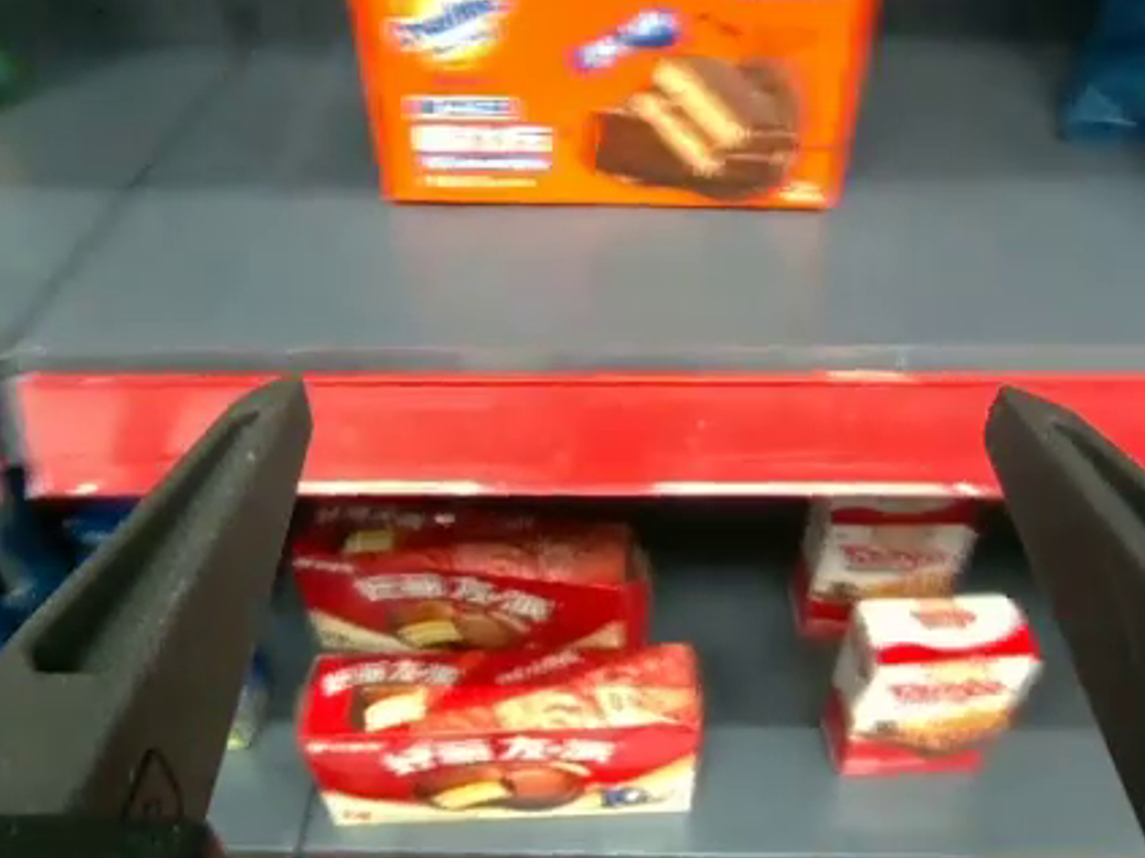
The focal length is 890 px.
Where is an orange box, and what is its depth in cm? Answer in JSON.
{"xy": [610, 71], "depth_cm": 32.3}
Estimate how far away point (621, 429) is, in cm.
29.6
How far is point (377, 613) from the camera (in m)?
0.574
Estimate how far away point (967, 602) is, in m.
0.523
